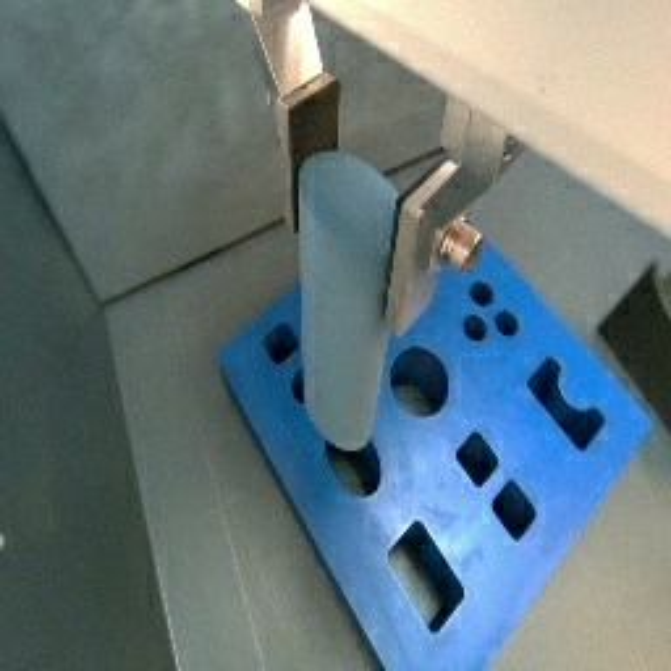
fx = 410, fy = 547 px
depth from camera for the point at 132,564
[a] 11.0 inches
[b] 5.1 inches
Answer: [a]
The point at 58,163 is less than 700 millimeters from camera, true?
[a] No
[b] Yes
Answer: [b]
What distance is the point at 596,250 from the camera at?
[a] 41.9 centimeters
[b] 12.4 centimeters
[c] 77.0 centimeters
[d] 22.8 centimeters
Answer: [a]
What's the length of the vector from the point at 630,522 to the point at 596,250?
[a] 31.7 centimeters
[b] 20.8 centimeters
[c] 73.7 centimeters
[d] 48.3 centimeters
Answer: [b]
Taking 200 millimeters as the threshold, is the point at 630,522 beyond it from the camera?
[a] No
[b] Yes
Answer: [b]
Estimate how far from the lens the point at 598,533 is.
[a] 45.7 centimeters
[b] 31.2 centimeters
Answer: [b]
